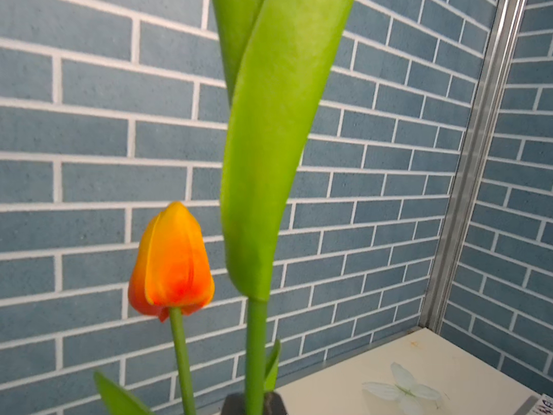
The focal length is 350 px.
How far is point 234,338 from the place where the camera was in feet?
1.492

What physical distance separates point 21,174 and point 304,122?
0.991ft

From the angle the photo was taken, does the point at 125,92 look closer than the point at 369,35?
Yes

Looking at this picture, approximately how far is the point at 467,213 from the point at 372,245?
246 mm

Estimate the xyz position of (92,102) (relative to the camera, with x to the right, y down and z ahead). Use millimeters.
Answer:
(-162, -86, 291)

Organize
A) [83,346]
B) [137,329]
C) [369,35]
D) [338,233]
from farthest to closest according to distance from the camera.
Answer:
[338,233], [369,35], [137,329], [83,346]

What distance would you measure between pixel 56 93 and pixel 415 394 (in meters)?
0.585

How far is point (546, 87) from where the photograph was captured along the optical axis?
60.8 centimetres

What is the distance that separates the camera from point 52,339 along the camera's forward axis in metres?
0.323

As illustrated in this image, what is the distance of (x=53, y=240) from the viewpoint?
0.301 metres

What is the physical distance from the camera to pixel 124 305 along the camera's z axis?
35.8 centimetres

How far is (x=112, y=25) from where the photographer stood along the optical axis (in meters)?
0.284

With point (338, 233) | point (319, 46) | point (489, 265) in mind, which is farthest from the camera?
point (489, 265)

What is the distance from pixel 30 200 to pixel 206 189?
0.164 metres

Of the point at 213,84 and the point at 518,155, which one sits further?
the point at 518,155

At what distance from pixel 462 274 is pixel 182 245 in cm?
73.7

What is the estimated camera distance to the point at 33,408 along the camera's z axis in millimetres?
330

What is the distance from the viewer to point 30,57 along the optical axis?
0.841 ft

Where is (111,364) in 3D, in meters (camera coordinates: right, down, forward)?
(-0.180, 0.158, 0.367)

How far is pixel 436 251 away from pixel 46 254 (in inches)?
27.13

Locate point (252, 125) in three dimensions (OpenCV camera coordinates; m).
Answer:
(-0.005, -0.014, 0.063)

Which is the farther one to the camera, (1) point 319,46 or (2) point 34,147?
(2) point 34,147

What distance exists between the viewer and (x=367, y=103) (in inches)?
19.53
